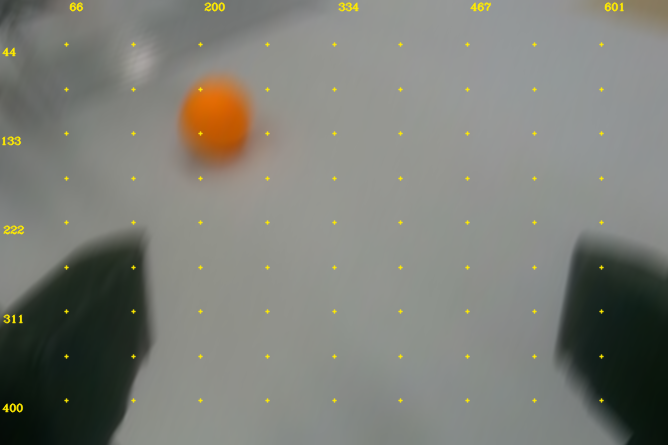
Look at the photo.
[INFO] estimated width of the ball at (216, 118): 0.04 meters.
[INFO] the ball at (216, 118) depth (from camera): 0.30 meters.
